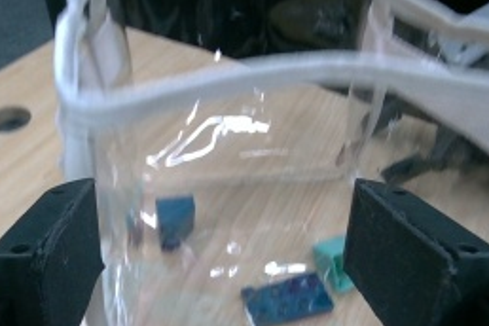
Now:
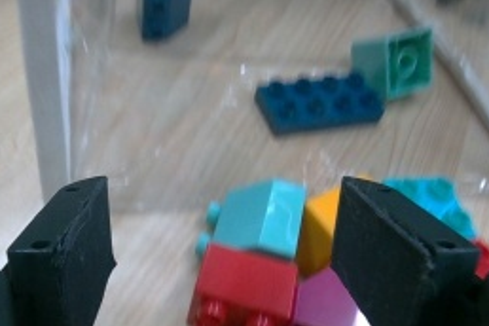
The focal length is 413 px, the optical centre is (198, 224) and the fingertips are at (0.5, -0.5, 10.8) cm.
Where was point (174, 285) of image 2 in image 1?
out of view
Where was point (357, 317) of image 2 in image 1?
out of view
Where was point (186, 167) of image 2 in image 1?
out of view
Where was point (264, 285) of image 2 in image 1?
out of view
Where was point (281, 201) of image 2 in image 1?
out of view
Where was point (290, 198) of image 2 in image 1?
out of view
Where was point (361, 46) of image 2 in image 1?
[318, 248]
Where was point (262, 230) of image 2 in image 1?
out of view
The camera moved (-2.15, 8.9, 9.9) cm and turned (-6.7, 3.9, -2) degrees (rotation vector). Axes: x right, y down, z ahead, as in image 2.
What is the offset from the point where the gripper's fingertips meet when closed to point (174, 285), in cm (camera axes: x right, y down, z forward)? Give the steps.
Match in image 1: out of view, so can't triangulate
Depth by eye: about 16.3 cm
Right of the camera = (x - centre x) * depth / focal length = (174 - 198) * 16.3 / 413 = -0.9 cm
Down from the camera = (y - centre y) * depth / focal length = (285 - 224) * 16.3 / 413 = 2.4 cm
From the fingertips = (right, down, depth) - fingertips = (-0.9, 2.4, 16.3) - (0.5, -0.5, 10.8) = (-1.4, 2.9, 5.5) cm
If I closed now, would that point be between the fingertips? no
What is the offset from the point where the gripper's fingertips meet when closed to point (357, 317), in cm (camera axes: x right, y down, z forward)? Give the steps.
Match in image 1: out of view, so can't triangulate
Depth by eye: about 13.0 cm
Right of the camera = (x - centre x) * depth / focal length = (357 - 198) * 13.0 / 413 = 5.0 cm
Down from the camera = (y - centre y) * depth / focal length = (317 - 224) * 13.0 / 413 = 2.9 cm
From the fingertips = (right, down, depth) - fingertips = (5.0, 2.9, 13.0) - (0.5, -0.5, 10.8) = (4.5, 3.4, 2.2) cm
If I closed now, would that point be between the fingertips? no
